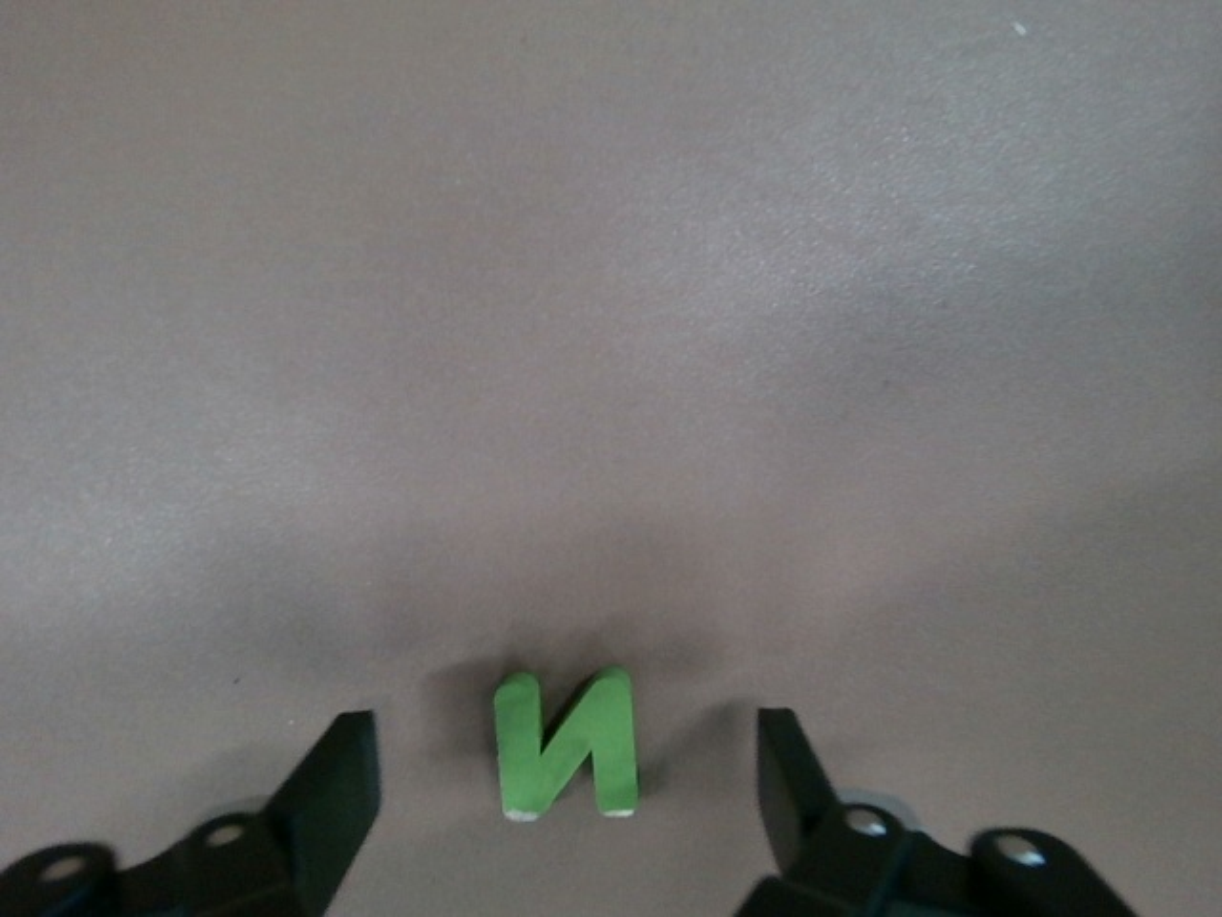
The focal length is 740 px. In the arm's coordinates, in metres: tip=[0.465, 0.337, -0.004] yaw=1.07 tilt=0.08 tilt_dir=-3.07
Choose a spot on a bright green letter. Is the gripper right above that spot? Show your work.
Bright green letter: pixel (596, 730)
Where the gripper would land: (566, 730)
Offset right in the image ≈ 0.007 m
Offset up in the image ≈ 0.003 m
Image right, in the arm's axes = (cos(yaw), sin(yaw)) = (cos(1.07), sin(1.07)) = (0.480, 0.877)
Image up, in the arm's axes = (-sin(yaw), cos(yaw)) = (-0.877, 0.480)
Move = offset right × image right + offset up × image up = 0.007 × (0.480, 0.877) + 0.003 × (-0.877, 0.480) = (0.001, 0.008) m
Goal = tip + move = (0.465, 0.337) + (0.001, 0.008) = (0.466, 0.345) m
Length of the move = √(0.001² + 0.008²) = 0.008 m
Lined up (within 0.02 m)? 0.008 < 0.02, so yes
